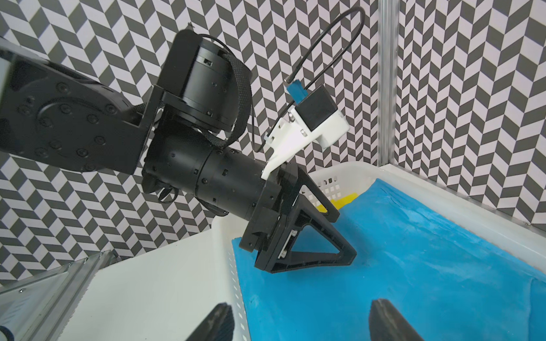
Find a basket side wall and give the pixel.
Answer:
(229, 249)

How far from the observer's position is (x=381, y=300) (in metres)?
0.087

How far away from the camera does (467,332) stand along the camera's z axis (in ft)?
0.619

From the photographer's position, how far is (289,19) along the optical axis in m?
0.467

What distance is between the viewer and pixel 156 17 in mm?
404

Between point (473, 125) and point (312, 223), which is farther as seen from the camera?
point (473, 125)

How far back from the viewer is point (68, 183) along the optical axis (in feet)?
1.418

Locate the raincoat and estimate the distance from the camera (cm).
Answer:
[399,266], 25.6 cm

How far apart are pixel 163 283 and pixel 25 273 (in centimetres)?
37.9

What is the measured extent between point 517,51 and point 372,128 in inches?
12.72

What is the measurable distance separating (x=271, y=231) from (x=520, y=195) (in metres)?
0.440

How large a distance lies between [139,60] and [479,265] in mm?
588

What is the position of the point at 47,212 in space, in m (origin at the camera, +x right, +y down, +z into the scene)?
(-0.450, 0.079, 0.442)

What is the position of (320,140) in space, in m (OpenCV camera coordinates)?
(0.038, -0.022, 0.174)

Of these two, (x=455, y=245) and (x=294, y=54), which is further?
(x=294, y=54)

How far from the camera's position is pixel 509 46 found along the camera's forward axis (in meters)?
0.326

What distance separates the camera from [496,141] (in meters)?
0.373

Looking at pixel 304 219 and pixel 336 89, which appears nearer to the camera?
pixel 304 219

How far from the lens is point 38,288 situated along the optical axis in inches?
16.19
